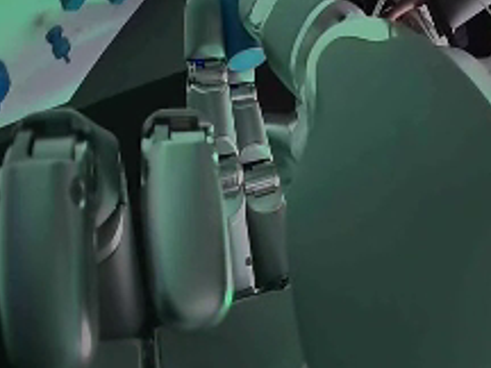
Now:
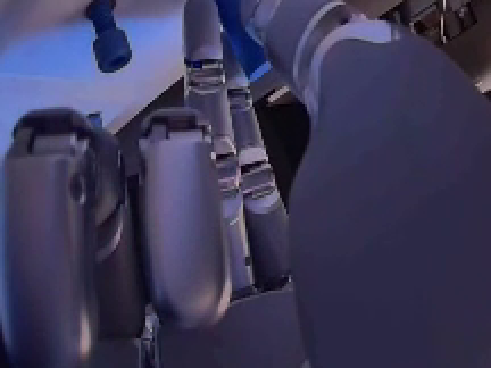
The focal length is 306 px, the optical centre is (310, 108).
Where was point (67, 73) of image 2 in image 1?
out of view
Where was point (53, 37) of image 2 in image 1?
out of view
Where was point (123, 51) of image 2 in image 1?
out of view
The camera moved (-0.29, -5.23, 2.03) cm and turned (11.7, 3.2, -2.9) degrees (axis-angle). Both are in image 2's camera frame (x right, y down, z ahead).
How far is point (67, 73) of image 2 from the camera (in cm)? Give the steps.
Match in image 1: out of view, so can't triangulate
Depth by eye ≈ 11.5 cm
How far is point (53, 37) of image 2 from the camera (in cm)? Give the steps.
Match in image 1: out of view, so can't triangulate
Depth by eye ≈ 9.0 cm
